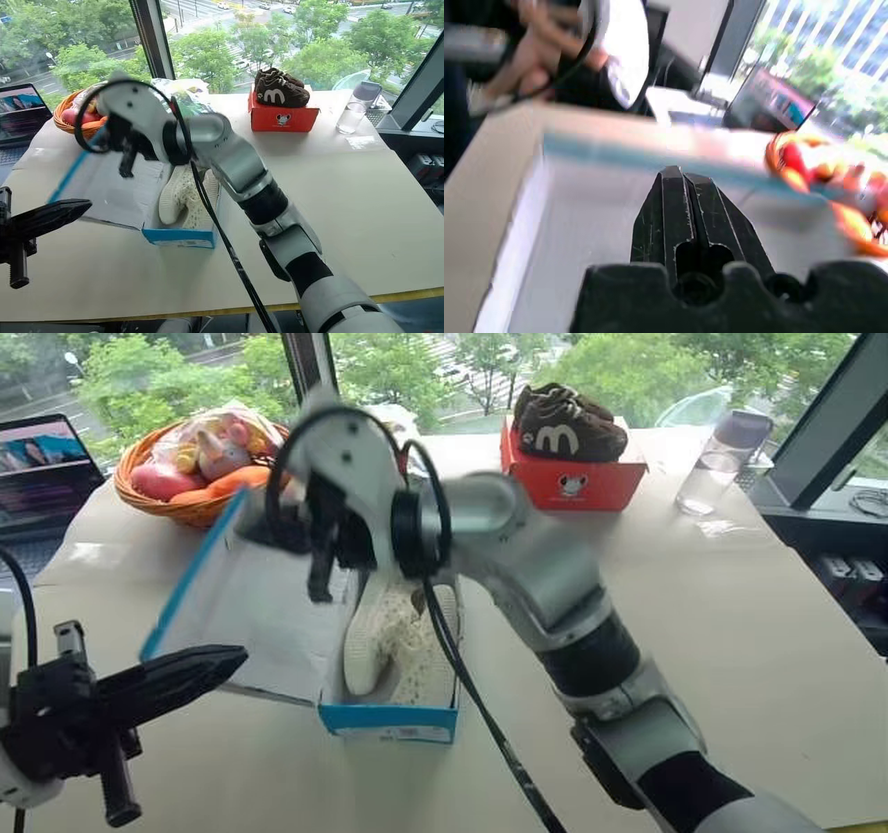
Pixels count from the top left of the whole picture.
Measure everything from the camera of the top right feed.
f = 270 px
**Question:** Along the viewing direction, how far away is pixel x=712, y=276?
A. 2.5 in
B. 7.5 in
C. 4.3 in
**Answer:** A. 2.5 in

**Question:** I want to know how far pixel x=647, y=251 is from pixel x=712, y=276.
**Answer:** 0.7 in

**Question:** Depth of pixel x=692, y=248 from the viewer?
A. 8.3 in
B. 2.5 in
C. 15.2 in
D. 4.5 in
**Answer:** B. 2.5 in

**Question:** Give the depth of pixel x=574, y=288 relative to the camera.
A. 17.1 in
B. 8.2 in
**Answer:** B. 8.2 in

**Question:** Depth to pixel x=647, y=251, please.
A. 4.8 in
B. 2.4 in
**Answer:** B. 2.4 in

